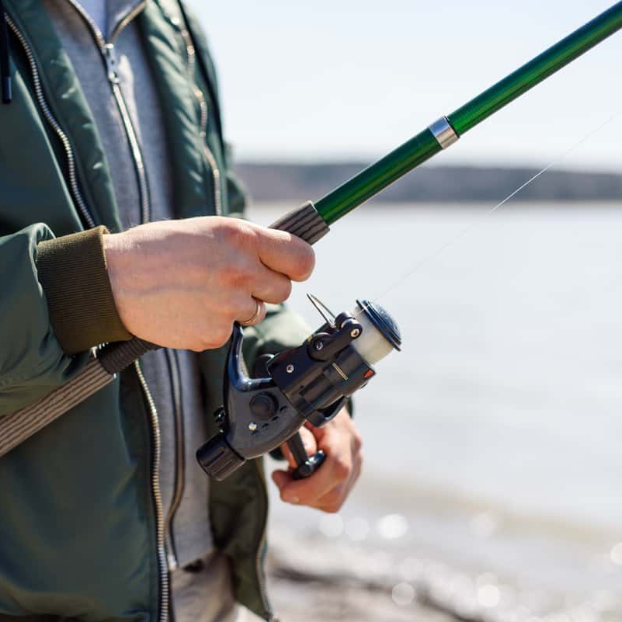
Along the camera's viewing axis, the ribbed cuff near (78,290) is 77.0 centimeters out.
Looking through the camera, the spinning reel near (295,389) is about 82.6 centimeters away.
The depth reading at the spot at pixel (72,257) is 77.2 centimeters.
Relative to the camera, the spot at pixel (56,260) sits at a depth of 77.4 centimeters.
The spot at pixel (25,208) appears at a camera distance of 83.8 centimeters.
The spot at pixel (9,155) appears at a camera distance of 83.7 centimeters.
